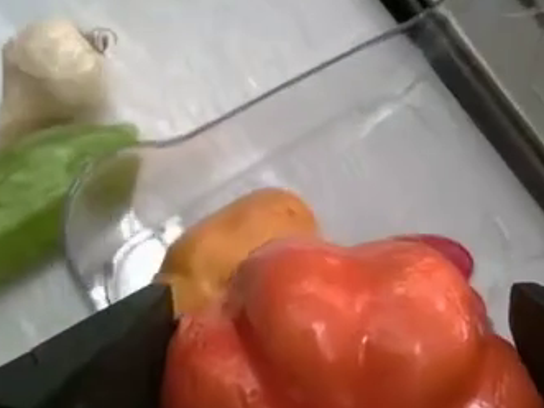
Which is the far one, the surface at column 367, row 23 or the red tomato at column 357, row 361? The surface at column 367, row 23
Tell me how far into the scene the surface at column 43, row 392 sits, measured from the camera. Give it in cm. 6.4 centimeters
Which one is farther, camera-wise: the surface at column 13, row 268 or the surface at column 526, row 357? The surface at column 13, row 268
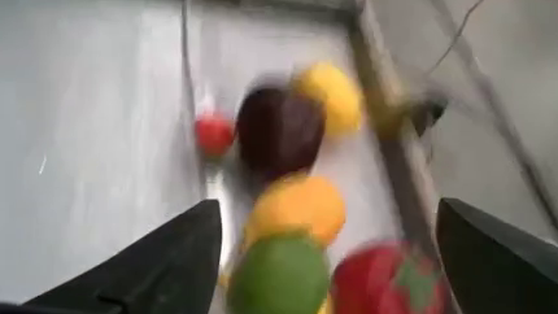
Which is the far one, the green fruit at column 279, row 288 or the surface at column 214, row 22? The surface at column 214, row 22
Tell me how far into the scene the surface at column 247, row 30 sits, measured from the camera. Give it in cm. 40.6 centimeters
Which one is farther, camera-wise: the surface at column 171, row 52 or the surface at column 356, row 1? The surface at column 356, row 1
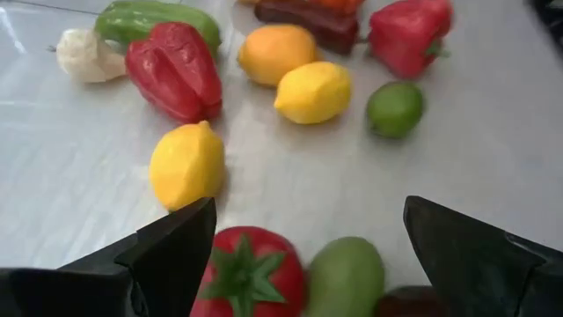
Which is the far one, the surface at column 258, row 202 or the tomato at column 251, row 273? The surface at column 258, row 202
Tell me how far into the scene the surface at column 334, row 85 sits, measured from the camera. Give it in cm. 22.8 centimeters
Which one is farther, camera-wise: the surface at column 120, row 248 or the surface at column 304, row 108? The surface at column 304, row 108
